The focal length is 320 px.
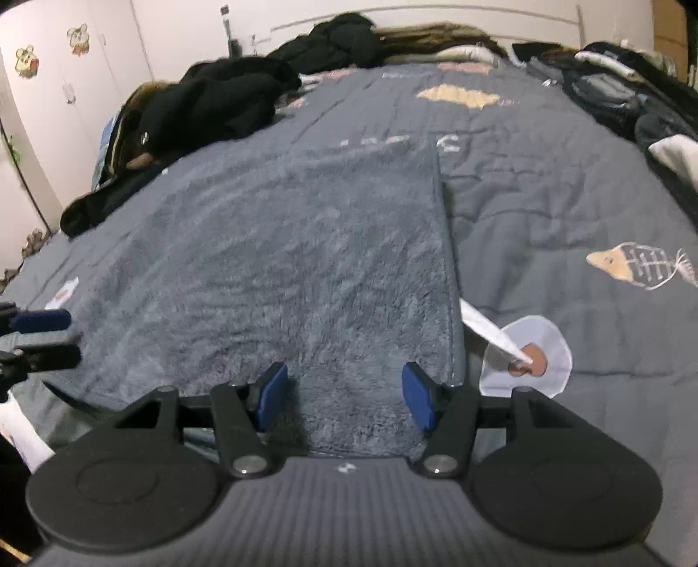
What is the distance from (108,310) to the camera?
0.709 feet

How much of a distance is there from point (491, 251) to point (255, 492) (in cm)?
25.4

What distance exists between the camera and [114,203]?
1.616ft

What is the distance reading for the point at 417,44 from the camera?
105.8 cm

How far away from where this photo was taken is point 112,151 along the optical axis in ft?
1.921

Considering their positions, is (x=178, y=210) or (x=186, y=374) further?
(x=178, y=210)

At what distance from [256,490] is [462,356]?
128 millimetres

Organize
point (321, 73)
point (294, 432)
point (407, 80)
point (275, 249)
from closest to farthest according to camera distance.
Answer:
1. point (294, 432)
2. point (275, 249)
3. point (407, 80)
4. point (321, 73)

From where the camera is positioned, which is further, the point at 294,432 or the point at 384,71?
the point at 384,71

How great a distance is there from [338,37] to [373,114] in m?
0.923

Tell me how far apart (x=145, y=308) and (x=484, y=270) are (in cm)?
25.9

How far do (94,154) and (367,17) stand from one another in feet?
6.021

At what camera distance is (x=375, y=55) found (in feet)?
3.536

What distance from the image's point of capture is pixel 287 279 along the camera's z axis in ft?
0.648

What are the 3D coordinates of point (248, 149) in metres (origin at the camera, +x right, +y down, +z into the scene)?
(-0.182, -0.265, 0.545)

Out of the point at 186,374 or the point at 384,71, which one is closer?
the point at 186,374

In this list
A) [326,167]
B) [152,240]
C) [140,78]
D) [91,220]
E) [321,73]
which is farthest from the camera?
[140,78]

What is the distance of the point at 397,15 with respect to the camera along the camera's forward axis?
1.168 metres

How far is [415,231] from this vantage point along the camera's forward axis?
0.214 metres

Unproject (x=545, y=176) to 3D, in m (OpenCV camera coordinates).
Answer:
(0.249, -0.144, 0.329)

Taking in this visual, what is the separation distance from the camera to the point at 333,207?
247mm

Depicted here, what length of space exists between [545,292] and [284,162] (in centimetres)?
28.1

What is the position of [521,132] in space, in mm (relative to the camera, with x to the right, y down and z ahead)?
(300, -271, 443)
